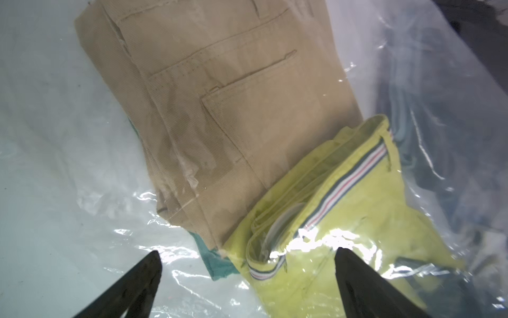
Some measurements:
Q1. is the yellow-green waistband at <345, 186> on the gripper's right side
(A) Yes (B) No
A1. A

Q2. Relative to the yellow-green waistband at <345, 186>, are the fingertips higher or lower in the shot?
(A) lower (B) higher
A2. A

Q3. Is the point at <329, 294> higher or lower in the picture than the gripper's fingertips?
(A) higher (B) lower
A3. B

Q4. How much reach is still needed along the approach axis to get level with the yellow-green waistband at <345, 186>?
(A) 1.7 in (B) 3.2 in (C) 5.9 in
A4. B

